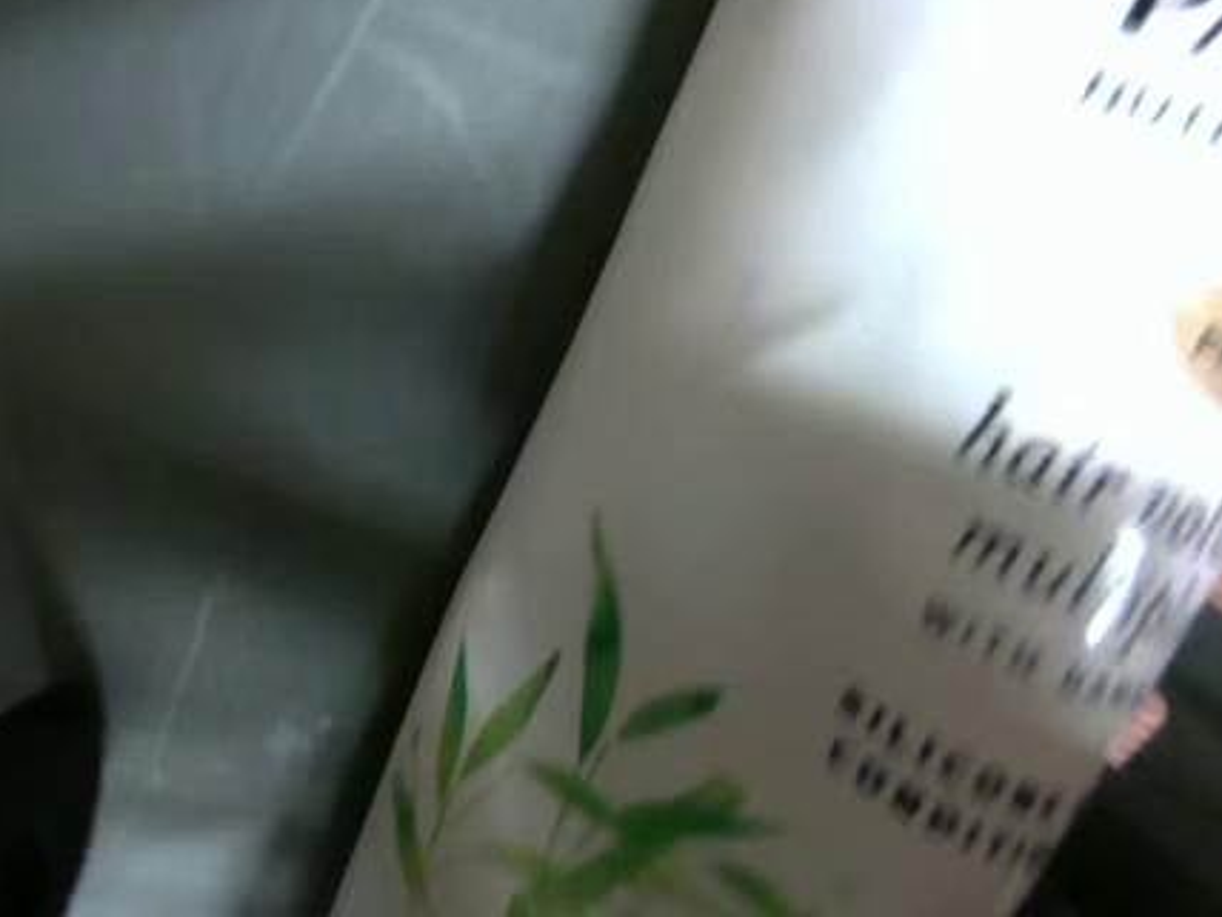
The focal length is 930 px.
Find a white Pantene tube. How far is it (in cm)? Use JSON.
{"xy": [1000, 284], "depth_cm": 5.7}
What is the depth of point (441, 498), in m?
0.092
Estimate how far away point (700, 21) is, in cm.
7.5
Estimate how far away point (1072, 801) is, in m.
0.064
